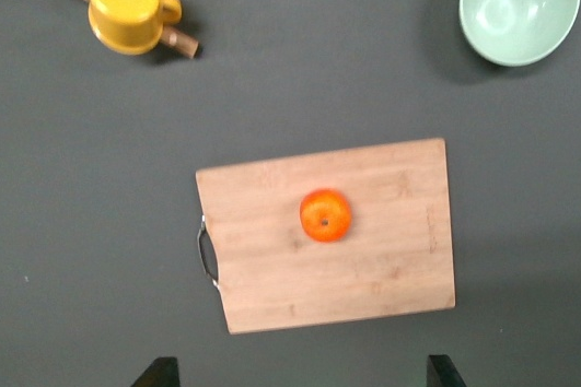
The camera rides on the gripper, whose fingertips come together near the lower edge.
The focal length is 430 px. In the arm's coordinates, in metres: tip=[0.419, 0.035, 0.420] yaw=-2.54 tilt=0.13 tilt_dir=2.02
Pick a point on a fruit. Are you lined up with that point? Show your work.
Fruit: pixel (324, 208)
Going straight down, the gripper lands at: (328, 211)
Error right in the picture ≈ -0.005 m
Error up in the picture ≈ 0.003 m
Picture right, in the arm's axes = (cos(yaw), sin(yaw)) = (cos(-2.54), sin(-2.54)) = (-0.824, -0.566)
Picture up, in the arm's axes = (-sin(yaw), cos(yaw)) = (0.566, -0.824)
Move = error right × picture right + error up × picture up = -0.005 × (-0.824, -0.566) + 0.003 × (0.566, -0.824) = (0.006, 0.000) m
Target = tip + move = (0.419, 0.035) + (0.006, 0.000) = (0.425, 0.035) m
Length of the move = √(0.006² + 0.000²) = 0.006 m
Lined up (within 0.02 m)? 0.006 < 0.02, so yes
